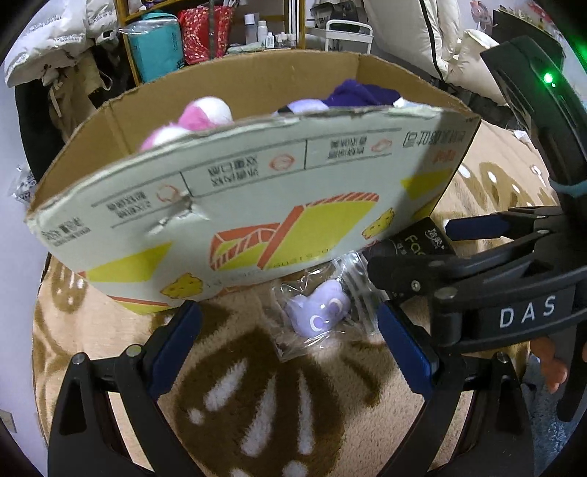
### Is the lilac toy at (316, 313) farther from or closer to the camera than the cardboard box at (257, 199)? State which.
farther

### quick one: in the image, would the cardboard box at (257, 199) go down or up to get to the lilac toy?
down

